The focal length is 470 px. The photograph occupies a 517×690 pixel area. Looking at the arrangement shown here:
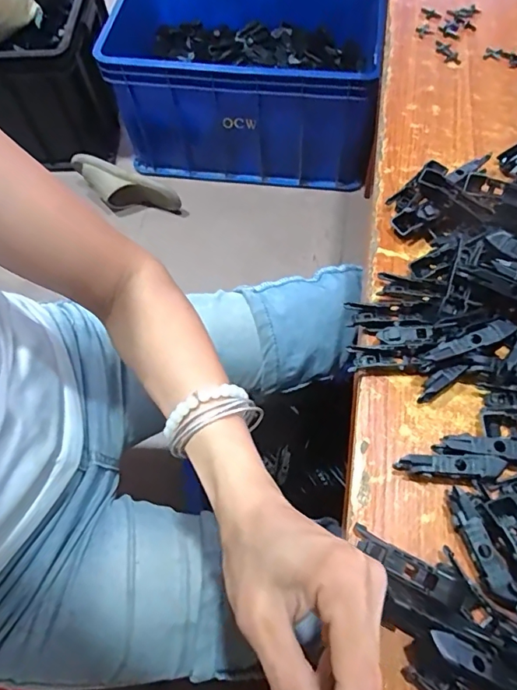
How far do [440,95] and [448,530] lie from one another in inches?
16.37

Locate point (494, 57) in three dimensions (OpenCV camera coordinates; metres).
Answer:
(0.252, -0.307, 0.493)

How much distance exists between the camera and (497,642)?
0.815 feet

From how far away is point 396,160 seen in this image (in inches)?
17.27

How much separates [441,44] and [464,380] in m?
0.392

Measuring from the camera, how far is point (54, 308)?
1.568ft

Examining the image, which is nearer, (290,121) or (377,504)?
(377,504)

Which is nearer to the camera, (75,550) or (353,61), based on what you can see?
(75,550)

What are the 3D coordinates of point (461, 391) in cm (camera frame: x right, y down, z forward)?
(14.5, 3.3, 33.1)

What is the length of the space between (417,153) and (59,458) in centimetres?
41.0

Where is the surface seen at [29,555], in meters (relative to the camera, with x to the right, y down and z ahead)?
(-0.177, 0.163, 0.371)

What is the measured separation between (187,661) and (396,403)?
276 mm

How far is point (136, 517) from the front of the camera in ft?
1.421

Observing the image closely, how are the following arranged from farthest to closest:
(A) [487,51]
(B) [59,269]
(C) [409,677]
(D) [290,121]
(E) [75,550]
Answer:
(D) [290,121], (A) [487,51], (E) [75,550], (B) [59,269], (C) [409,677]

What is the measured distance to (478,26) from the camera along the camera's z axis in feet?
1.696

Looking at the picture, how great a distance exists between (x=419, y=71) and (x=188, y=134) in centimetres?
72.7

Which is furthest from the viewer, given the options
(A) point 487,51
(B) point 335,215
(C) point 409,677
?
(B) point 335,215

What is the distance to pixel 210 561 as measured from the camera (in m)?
0.413

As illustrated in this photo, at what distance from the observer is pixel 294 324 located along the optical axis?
1.779 feet

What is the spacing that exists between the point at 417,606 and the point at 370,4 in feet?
4.028

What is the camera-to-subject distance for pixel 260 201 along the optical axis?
1130mm

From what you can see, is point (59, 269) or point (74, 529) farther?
point (74, 529)

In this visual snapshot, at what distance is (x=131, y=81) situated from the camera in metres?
0.984
